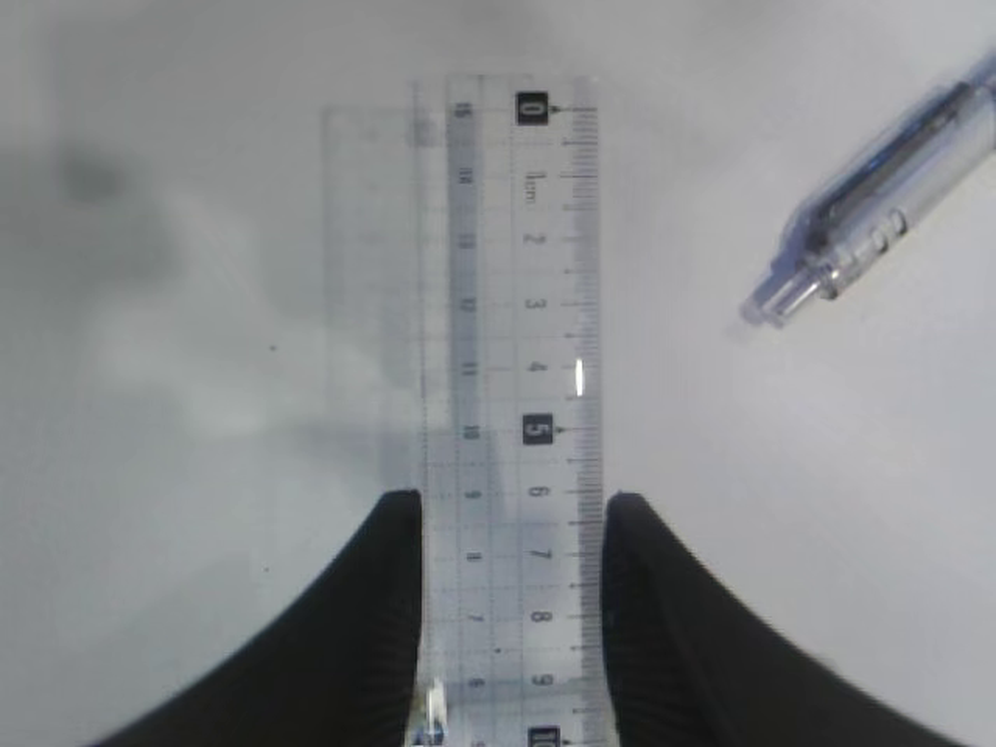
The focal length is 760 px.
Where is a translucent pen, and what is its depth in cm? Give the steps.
Pixel: (880, 193)
Endpoints: (857, 164), (914, 228)
Apparent span = √((914 − 857)² + (228 − 164)²) = 86 px
True span ≈ 1.7 cm
Distance from the camera = focal length × true span ÷ apparent span = 760 × 1.7 ÷ 86 = 15.0 cm
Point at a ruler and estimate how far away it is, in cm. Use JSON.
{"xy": [522, 391], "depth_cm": 15.6}
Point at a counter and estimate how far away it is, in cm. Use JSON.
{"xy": [189, 391], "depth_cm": 15.5}
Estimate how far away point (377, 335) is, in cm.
15.6
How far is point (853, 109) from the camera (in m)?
0.16
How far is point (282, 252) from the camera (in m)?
0.15
